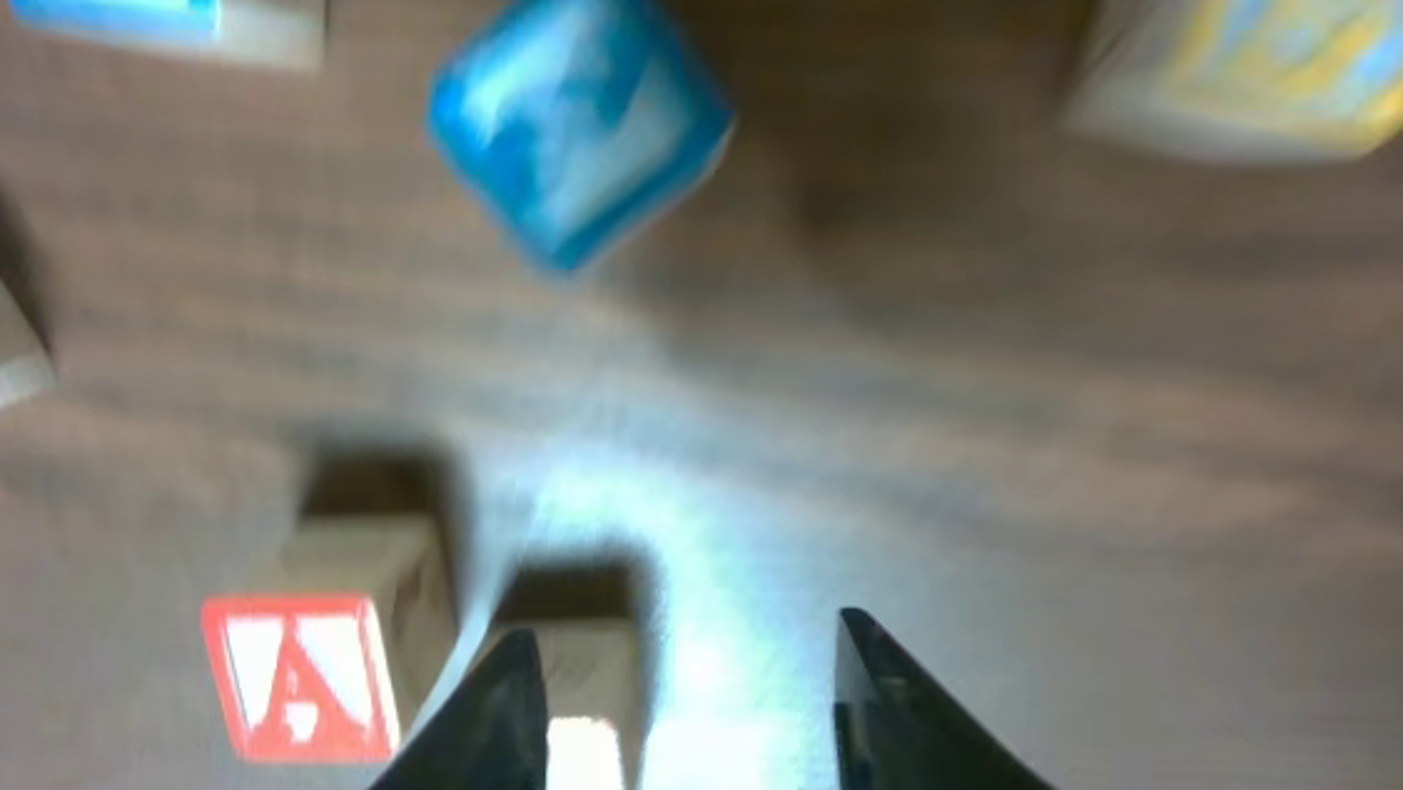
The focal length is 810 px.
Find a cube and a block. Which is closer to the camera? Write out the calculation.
Cube: at (584, 115), depth ≈ 10.3 cm
Block: at (330, 639), depth ≈ 12.7 cm
Depths: 10.3 < 12.7
Closer: cube
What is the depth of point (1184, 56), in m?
0.10
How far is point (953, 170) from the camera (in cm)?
13.1
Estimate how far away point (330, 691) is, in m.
0.13
